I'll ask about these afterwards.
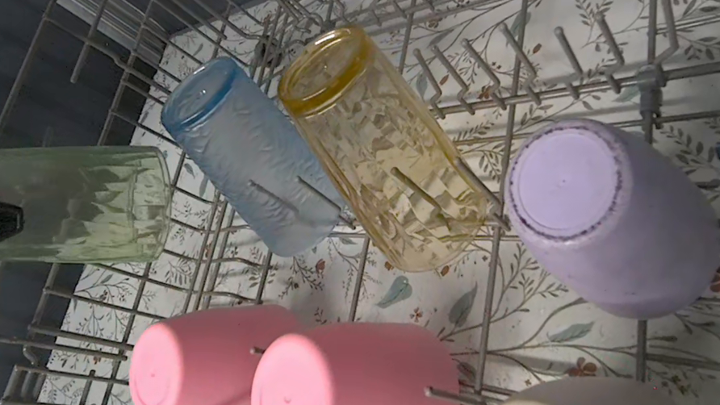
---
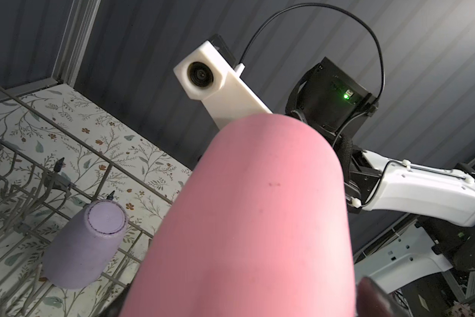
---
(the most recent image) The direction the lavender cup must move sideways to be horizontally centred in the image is right.
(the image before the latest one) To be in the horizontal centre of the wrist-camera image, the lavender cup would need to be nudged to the left.
